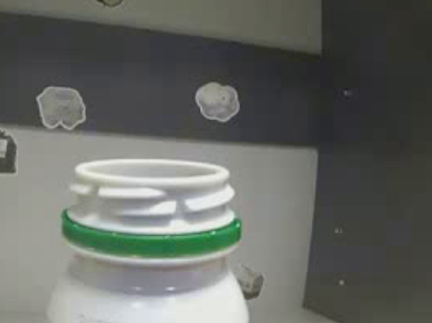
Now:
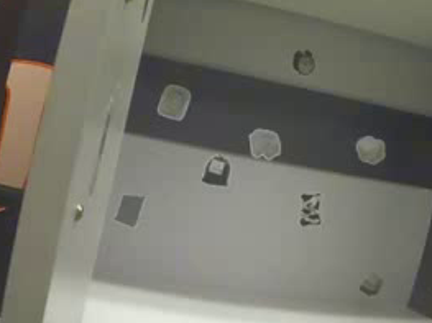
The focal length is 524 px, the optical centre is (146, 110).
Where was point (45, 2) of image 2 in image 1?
out of view
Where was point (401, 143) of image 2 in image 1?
[259, 89]
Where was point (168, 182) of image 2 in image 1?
out of view
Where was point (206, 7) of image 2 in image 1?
out of view
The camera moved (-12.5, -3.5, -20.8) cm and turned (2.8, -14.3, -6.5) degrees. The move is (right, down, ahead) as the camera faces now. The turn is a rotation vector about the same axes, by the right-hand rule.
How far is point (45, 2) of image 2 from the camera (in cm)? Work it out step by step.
Same point in image 1: out of view, so can't triangulate
Estimated depth ≈ 89.5 cm
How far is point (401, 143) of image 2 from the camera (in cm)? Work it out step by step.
Same point in image 1: (259, 89)
Lens distortion: too large to triangulate
Estimated depth ≈ 73.3 cm
